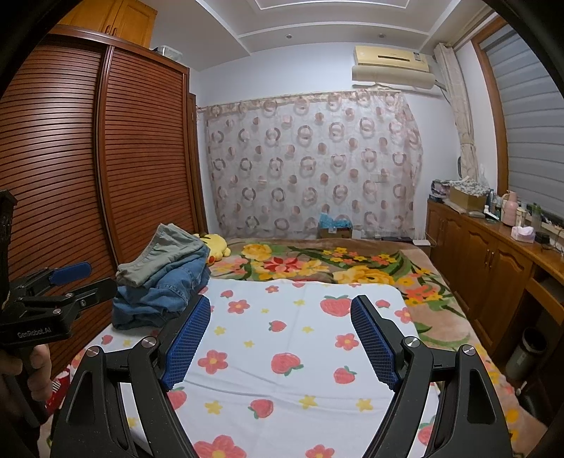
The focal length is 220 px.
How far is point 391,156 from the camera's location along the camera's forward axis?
1.786 m

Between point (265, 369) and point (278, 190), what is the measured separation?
1.998m

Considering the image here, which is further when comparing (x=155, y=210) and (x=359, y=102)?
(x=359, y=102)

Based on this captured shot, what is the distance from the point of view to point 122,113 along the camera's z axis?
0.708 m

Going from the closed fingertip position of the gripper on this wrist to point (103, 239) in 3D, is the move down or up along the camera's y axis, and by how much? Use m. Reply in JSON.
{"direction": "up", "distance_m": 0.043}

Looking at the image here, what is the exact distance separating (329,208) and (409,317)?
1831 mm

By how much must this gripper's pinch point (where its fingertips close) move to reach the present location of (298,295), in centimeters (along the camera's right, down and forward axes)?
(4.3, 9.0, 37.4)

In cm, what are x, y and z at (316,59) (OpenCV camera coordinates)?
(37.2, -186.8, 163.7)

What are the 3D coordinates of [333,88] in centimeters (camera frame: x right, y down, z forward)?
(52.3, -150.1, 171.7)

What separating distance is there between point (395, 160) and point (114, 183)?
7.161ft

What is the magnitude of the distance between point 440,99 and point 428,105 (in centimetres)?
20.4

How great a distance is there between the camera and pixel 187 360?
0.081 metres

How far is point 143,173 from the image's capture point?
93.0cm

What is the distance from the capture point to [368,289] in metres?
0.490

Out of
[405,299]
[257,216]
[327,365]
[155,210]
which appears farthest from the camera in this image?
[257,216]

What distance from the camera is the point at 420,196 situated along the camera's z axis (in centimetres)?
184.9

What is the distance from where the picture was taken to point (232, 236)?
246.0 centimetres

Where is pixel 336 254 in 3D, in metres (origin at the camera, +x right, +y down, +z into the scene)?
(0.352, 0.085, 1.327)

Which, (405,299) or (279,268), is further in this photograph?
(279,268)

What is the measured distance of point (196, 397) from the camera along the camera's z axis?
0.246 m

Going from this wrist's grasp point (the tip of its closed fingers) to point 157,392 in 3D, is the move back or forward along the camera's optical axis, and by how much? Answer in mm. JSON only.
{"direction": "back", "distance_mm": 80}

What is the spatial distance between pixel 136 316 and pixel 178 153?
113.9 centimetres

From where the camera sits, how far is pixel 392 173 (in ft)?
6.009

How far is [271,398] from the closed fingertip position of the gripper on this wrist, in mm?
223

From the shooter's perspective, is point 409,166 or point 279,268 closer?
point 279,268

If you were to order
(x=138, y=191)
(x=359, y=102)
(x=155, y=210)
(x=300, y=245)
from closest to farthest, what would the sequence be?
(x=138, y=191) → (x=155, y=210) → (x=300, y=245) → (x=359, y=102)

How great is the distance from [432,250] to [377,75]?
70.00 inches
